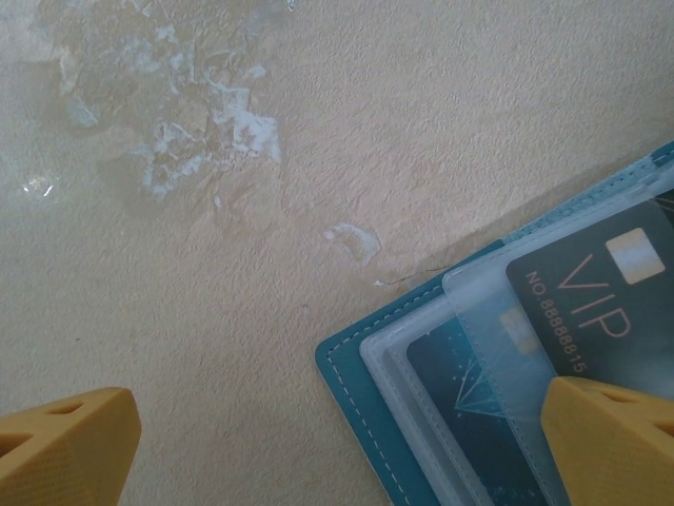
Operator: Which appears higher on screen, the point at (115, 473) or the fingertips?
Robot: The fingertips
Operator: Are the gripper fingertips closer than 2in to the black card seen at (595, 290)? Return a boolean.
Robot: False
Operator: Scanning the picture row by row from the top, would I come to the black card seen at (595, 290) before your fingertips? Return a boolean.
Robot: True
